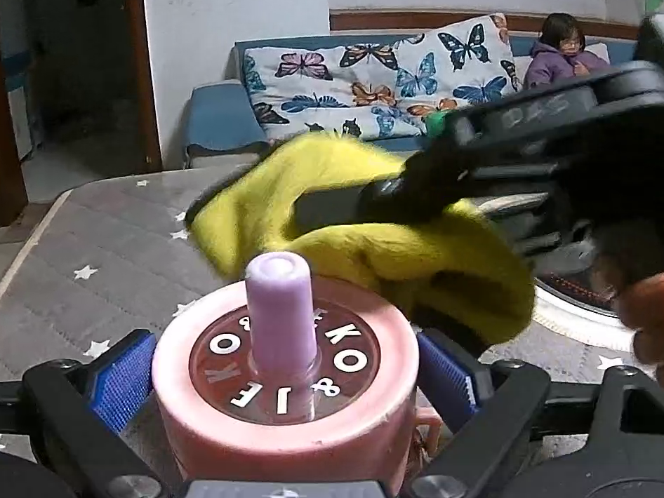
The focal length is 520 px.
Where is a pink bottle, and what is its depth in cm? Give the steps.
Position in the image: (286, 375)
Endpoints: (153, 358), (415, 377)
Size in pixels = sqrt((415 - 153)^2 + (377 - 358)^2) = 263 px
Real size: about 6.0 cm
Distance = focal length * real size / size in pixels = 520 * 6.0 / 263 = 11.9 cm
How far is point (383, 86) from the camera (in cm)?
194.2
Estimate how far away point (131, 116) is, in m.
3.378
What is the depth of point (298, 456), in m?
0.096
